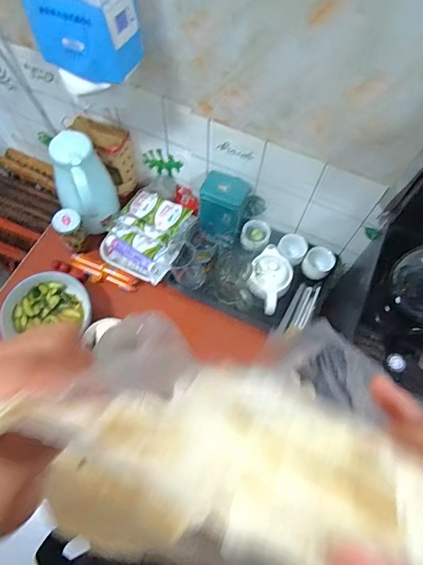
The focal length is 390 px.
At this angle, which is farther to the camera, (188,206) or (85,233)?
(188,206)

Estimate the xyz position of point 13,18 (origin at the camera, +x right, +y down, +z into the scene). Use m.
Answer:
(-0.389, -0.517, 0.756)

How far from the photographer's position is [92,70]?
0.633 m

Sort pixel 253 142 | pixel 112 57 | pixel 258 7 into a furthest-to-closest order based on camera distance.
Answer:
pixel 253 142 → pixel 112 57 → pixel 258 7

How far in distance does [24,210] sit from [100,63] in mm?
680

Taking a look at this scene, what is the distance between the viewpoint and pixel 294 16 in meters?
0.521

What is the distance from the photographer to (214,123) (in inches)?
29.39

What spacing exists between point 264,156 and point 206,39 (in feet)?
0.773

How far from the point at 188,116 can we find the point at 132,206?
261mm

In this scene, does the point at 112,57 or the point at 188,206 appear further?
the point at 188,206

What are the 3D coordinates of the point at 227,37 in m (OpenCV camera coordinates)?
(0.024, -0.373, 0.587)

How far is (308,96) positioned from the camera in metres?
0.617

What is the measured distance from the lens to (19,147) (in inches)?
44.86

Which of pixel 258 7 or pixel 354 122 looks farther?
pixel 354 122

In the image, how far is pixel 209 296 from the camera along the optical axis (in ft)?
2.960

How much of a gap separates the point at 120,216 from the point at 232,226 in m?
0.269

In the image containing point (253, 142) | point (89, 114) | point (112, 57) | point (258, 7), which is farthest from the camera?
point (89, 114)

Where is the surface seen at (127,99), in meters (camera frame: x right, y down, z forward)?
(-0.171, -0.372, 0.784)

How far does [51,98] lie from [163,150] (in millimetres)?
292

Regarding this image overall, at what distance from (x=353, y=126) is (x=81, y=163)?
509mm

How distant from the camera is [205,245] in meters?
0.934

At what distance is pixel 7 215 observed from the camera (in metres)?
1.147

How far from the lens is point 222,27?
0.574m
